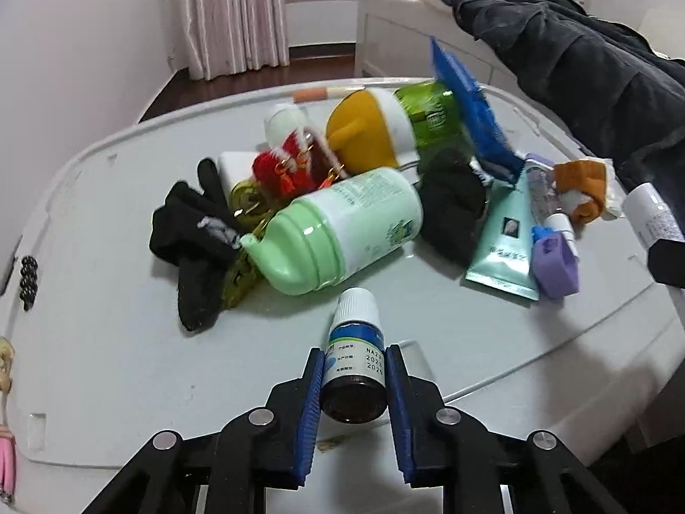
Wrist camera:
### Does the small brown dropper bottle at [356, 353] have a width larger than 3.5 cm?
No.

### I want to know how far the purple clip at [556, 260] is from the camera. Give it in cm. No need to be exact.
15 cm or so.

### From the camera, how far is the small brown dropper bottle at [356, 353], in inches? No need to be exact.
About 4 in from the camera.

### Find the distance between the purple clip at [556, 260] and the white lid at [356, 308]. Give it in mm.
That's roughly 116 mm.

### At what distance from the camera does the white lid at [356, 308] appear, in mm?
Close to 134 mm.

